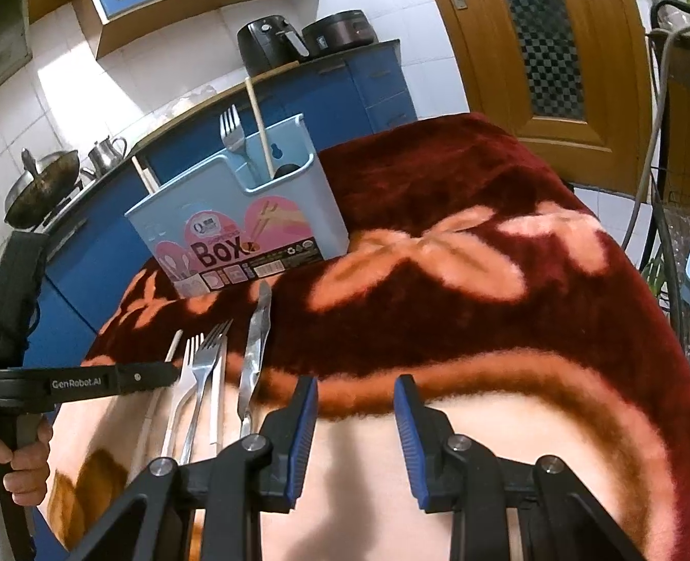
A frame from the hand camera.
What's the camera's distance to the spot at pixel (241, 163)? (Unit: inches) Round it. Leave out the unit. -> 11
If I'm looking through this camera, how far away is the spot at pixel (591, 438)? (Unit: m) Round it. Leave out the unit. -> 0.09
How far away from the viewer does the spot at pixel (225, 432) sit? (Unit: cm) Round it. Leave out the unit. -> 16
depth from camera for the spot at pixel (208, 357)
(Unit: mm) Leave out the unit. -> 198
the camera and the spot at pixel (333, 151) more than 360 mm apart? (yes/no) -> Yes
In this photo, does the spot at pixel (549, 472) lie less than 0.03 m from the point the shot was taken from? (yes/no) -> No
